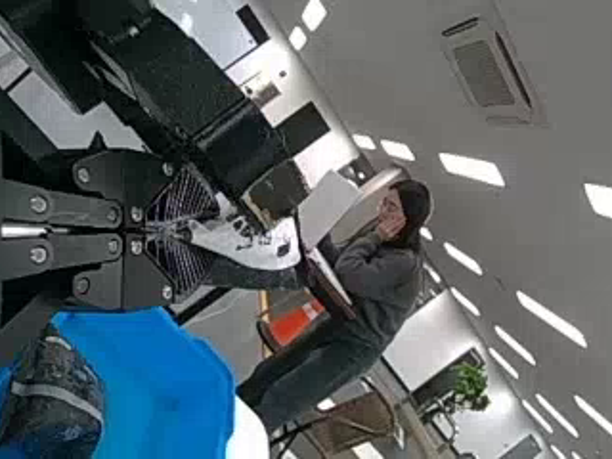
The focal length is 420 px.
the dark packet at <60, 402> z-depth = 0.3 m.
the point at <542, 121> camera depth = 2.8 m.
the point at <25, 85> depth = 2.7 m.
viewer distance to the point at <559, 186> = 3.0 m.
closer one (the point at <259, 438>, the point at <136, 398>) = The point at <136, 398>.
